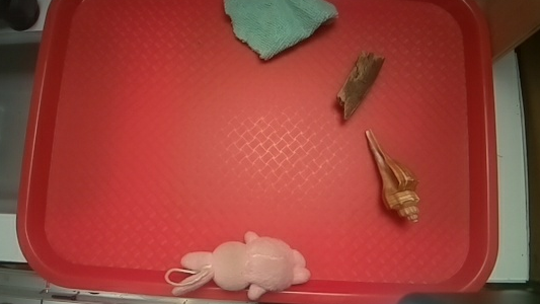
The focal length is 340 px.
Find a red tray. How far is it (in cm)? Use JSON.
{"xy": [148, 135], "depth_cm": 30.0}
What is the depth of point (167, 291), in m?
0.275
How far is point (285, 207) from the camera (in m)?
0.289
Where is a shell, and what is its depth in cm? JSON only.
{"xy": [395, 178], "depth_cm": 26.9}
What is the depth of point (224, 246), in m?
0.259
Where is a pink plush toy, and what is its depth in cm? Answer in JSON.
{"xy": [247, 263], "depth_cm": 25.1}
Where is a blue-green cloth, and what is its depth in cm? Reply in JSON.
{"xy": [277, 10], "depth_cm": 29.5}
